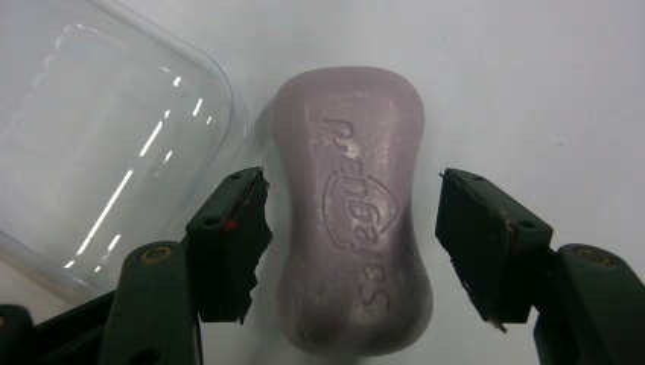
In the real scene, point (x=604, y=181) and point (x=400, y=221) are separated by 9.3 cm, point to point.
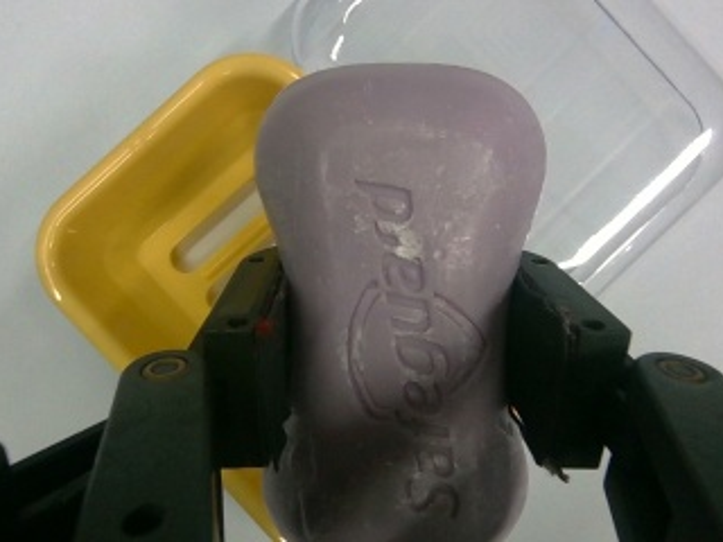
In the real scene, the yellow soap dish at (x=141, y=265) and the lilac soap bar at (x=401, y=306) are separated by 11.5 cm, point to point.
